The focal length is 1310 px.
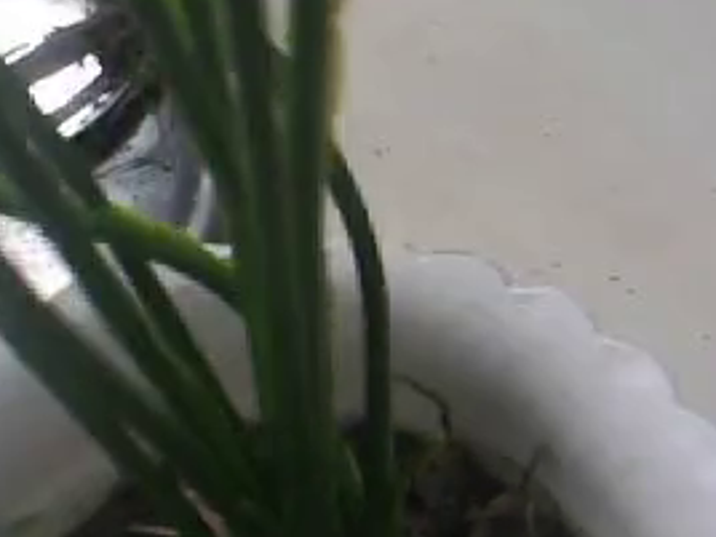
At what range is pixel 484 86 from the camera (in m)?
0.306

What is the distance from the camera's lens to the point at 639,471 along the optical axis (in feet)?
0.493

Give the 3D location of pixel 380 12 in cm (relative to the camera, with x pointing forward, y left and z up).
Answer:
(32.8, -0.6, 6.3)

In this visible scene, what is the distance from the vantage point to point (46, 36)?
0.315 m

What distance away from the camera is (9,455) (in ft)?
0.573

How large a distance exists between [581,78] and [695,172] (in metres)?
0.038

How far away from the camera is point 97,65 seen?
0.304 meters

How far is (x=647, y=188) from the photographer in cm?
28.1

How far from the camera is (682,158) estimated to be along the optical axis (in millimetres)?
284

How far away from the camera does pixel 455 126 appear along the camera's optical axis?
30.0 cm

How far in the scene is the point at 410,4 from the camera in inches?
12.93

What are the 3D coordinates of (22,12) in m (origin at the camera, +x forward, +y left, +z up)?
(0.324, 0.082, 0.063)

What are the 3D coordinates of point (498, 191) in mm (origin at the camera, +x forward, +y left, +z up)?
(286, -30, 17)

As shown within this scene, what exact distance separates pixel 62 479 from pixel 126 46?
0.150 metres
